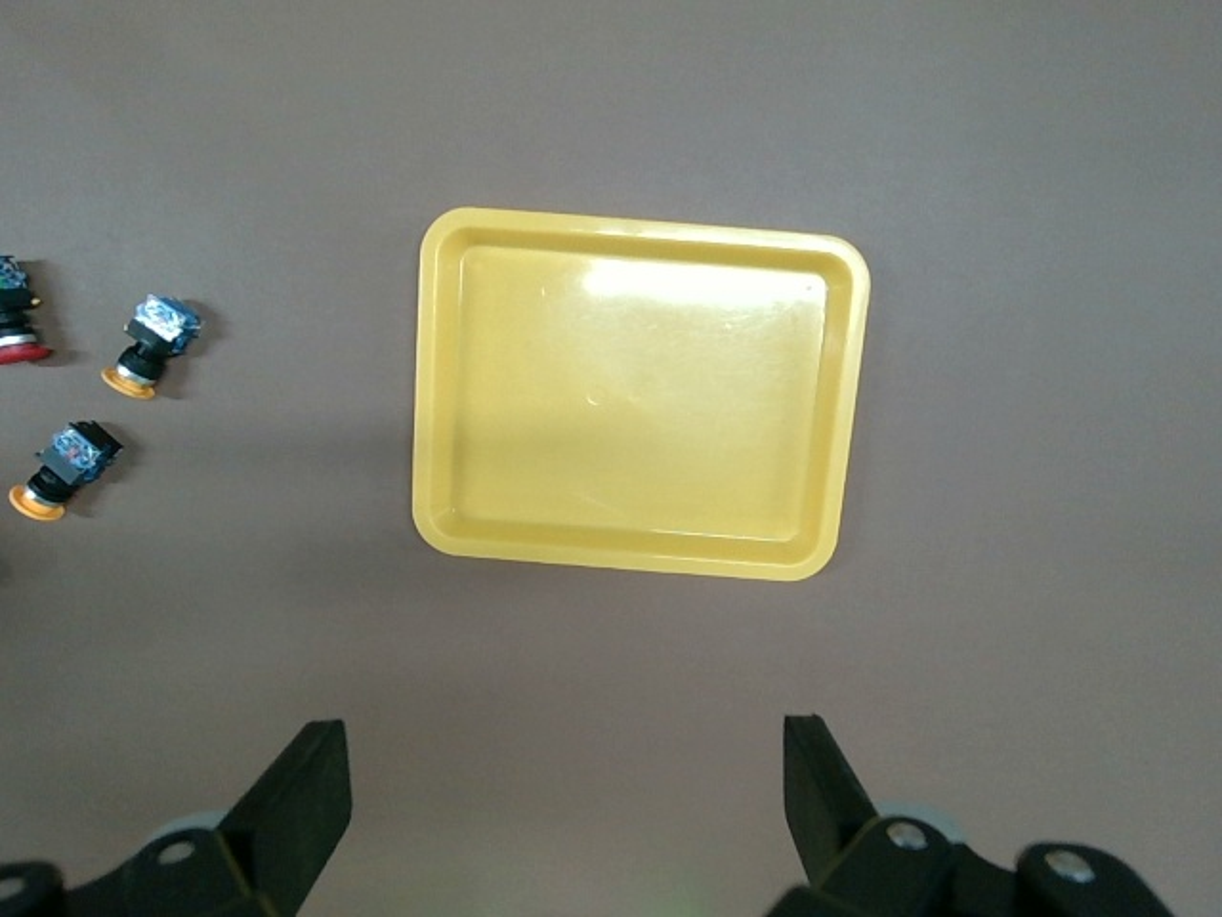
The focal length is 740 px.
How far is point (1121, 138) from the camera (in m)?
0.55
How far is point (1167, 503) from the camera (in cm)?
59.3
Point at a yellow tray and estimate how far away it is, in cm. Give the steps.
Pixel: (640, 423)
Edges: (415, 377), (855, 413)
Size in the image = sqrt((855 - 415)**2 + (413 - 377)**2) = 441 px
Physical size ~ 33.6 cm
Distance = focal length * physical size / size in the image = 740 * 33.6 / 441 = 56.4 cm
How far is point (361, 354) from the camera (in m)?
0.59
